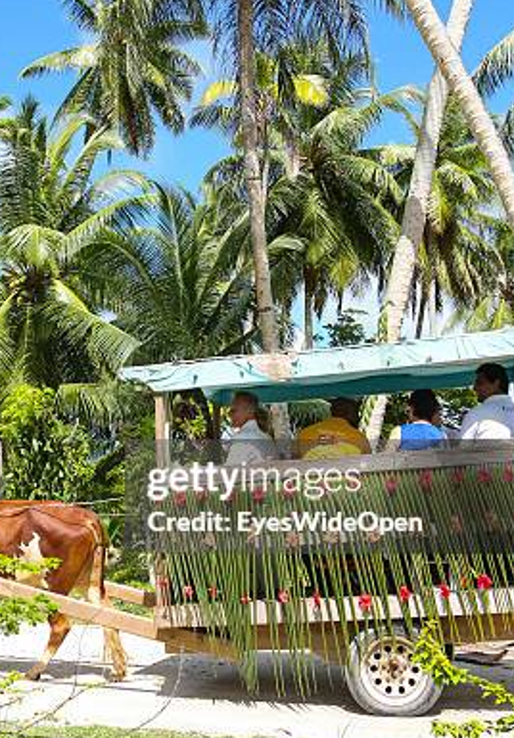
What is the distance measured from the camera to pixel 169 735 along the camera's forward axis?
22.5 feet

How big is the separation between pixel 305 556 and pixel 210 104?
24.7m

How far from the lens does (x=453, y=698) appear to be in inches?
324

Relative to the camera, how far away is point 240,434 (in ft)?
26.2

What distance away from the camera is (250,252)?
74.9 feet

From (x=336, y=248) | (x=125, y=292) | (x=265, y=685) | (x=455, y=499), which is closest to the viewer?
(x=455, y=499)

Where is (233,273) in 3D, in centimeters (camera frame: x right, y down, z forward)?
(-53, -214, 2296)

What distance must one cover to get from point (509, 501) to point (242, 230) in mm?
15298

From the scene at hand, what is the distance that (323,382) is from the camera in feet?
27.7

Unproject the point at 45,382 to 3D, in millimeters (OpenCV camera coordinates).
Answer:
(-4665, 298, 22632)

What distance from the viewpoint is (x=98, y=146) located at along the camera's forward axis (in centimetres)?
2414

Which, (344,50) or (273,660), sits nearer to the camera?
(273,660)

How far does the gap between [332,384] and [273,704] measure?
8.41 ft

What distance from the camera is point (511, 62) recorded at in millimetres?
18210

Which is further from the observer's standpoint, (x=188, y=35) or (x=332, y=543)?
(x=188, y=35)

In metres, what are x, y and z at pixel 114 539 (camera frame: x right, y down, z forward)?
(-1.55, 1.84, 11.27)

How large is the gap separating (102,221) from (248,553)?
50.9ft

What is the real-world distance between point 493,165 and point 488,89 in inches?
291

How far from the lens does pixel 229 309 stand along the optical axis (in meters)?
21.6

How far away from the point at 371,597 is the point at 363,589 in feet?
0.23

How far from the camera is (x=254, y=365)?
7.91 meters

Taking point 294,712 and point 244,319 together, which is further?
point 244,319

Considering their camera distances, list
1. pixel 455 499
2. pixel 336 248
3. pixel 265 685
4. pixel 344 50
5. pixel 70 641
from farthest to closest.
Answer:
1. pixel 336 248
2. pixel 344 50
3. pixel 70 641
4. pixel 265 685
5. pixel 455 499
